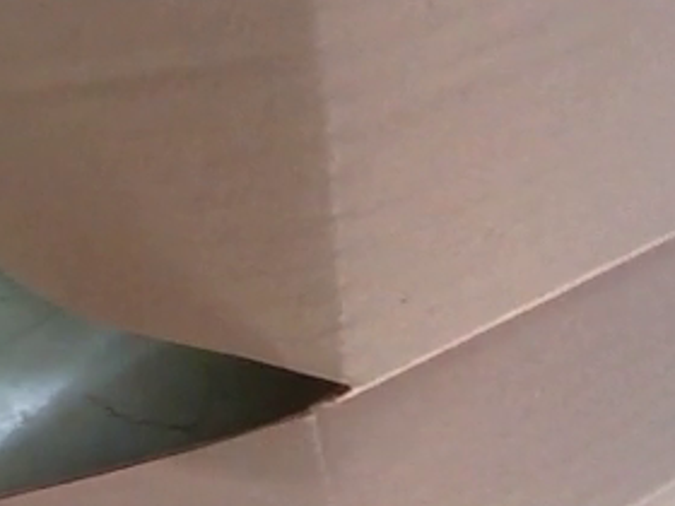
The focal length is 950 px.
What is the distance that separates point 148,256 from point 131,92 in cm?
1.7

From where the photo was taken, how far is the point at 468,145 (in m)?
0.11

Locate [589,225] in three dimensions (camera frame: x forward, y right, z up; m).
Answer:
(0.125, 0.031, 0.003)

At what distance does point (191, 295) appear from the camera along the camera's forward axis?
99 millimetres

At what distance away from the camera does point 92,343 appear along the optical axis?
10.3 cm

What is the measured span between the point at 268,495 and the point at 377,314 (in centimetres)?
2.7

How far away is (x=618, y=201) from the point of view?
12.8cm

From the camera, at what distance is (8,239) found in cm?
9.3

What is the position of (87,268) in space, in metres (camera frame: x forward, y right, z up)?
(0.096, -0.026, -0.002)

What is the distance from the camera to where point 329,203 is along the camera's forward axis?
3.93 inches

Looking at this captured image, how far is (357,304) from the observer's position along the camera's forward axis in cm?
10.5

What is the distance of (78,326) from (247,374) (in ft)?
0.08

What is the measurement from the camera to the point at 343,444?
114 millimetres

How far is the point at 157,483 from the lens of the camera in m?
0.11

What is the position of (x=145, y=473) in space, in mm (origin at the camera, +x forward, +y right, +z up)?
(106, -22, -25)
